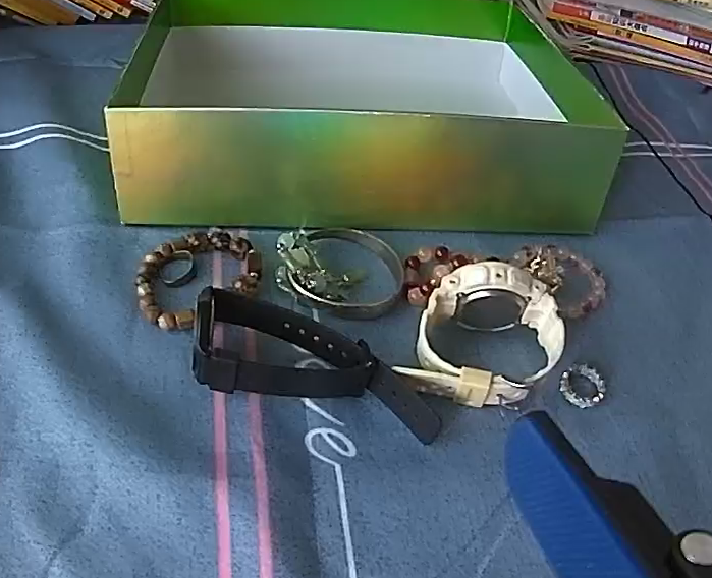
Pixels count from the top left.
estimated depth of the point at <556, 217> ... 0.348 m
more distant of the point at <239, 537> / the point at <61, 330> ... the point at <61, 330>
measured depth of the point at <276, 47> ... 0.458 m
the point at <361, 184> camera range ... 0.319 m
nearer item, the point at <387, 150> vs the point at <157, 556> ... the point at <157, 556>
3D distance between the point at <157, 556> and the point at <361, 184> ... 0.203 m
